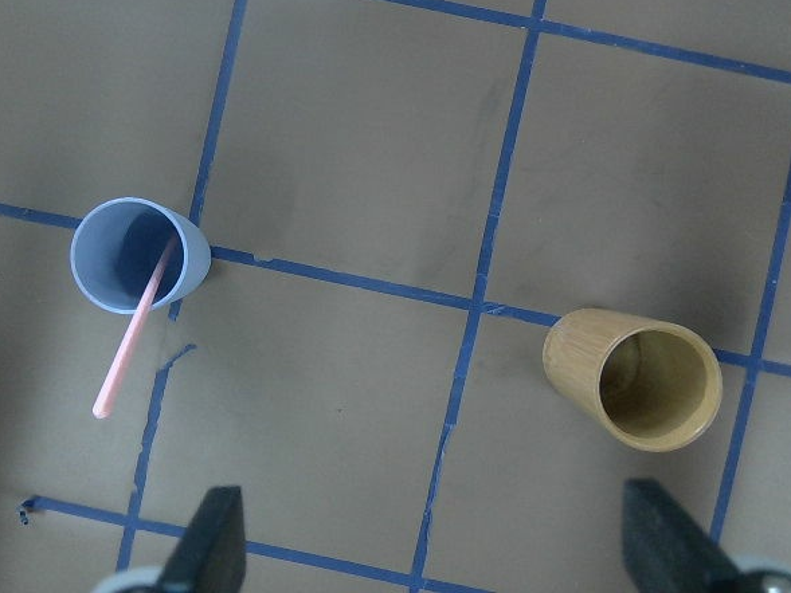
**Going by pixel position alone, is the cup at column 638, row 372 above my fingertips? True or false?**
True.

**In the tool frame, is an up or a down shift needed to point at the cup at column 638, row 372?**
Down.

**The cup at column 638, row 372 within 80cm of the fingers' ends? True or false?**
True.

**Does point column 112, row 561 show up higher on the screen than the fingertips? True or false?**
False.

